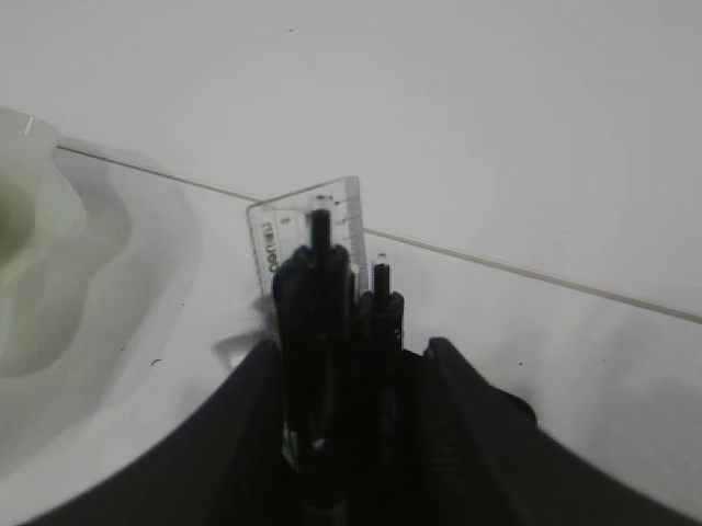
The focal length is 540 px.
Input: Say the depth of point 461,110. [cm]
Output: 34.7 centimetres.
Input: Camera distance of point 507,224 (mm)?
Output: 289 millimetres.
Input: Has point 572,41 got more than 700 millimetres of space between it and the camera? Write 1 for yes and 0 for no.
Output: 0
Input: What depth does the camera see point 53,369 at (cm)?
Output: 25.6 centimetres.
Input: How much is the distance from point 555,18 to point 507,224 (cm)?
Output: 20.2 centimetres.
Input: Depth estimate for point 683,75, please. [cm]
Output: 35.0 centimetres.
